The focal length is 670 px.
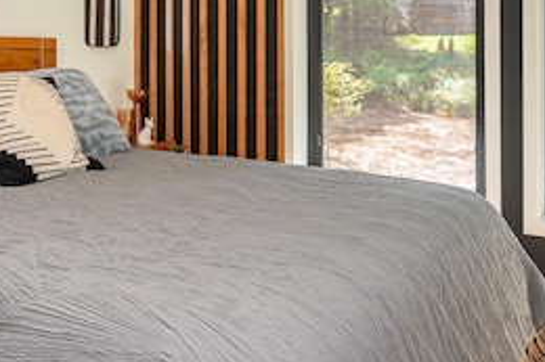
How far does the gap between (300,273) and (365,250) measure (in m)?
0.23

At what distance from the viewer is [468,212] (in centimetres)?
195

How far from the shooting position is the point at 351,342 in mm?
1148

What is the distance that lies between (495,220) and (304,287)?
3.40 feet

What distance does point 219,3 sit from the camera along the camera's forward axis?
351cm

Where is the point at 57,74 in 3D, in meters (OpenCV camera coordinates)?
(-0.87, -0.43, 2.61)

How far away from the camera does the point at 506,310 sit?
189 cm

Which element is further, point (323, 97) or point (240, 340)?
point (323, 97)

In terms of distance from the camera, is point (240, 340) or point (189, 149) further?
point (189, 149)

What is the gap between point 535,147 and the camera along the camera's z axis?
9.69 feet

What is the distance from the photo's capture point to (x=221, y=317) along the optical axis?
1.06 metres

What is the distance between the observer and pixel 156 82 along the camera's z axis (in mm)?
3777

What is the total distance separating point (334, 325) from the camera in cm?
114

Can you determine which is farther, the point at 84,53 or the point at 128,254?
the point at 84,53

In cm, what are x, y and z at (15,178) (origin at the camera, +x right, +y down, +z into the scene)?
(-79, 0, 199)

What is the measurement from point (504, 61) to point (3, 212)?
7.15 feet

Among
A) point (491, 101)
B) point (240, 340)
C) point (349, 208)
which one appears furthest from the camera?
point (491, 101)

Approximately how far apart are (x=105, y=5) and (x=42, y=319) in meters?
2.74

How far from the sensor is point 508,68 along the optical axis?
296 centimetres

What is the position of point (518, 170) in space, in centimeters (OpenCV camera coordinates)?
(98, -6, 301)

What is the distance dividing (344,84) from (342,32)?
0.26m

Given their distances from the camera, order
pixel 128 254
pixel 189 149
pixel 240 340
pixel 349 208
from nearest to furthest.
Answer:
pixel 240 340, pixel 128 254, pixel 349 208, pixel 189 149

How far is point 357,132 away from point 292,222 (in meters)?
1.88
